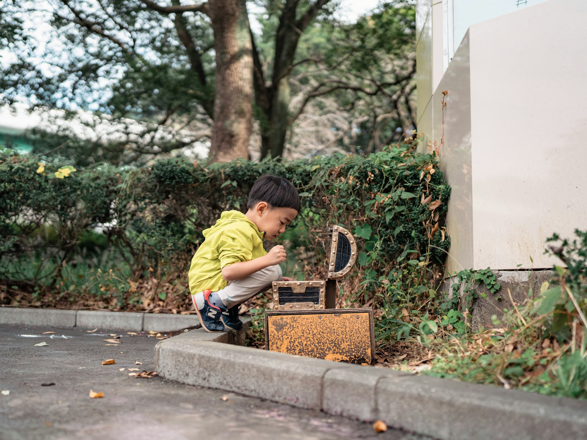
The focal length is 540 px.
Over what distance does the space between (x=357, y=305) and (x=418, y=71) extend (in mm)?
4065

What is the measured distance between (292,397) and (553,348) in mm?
1254

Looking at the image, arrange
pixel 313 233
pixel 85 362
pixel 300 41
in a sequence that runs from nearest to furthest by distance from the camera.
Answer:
pixel 85 362, pixel 313 233, pixel 300 41

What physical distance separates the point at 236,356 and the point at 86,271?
423 cm

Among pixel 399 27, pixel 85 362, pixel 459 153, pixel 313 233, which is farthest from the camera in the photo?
pixel 399 27

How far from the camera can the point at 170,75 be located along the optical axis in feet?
44.4

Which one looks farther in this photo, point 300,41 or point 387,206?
point 300,41

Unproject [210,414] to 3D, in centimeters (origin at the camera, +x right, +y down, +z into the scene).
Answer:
(-37, 87, 240)

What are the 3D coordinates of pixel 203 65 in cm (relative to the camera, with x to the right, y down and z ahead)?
(-248, -424, 1460)

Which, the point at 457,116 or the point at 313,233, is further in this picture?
the point at 313,233

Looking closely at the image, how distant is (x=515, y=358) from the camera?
2.55 meters

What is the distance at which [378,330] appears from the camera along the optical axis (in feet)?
13.1

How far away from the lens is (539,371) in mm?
2428

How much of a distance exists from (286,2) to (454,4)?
981 cm

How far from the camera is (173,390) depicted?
111 inches

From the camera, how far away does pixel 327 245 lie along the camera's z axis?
5034mm

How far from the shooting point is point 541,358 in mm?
2516

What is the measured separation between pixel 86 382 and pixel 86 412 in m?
0.61

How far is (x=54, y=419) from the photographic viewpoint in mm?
2230

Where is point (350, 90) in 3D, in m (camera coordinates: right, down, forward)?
(1.98, -4.57, 19.03)

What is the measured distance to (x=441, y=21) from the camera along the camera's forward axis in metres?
5.80

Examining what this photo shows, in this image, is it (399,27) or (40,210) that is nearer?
(40,210)

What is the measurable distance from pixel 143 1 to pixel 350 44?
6.51 metres
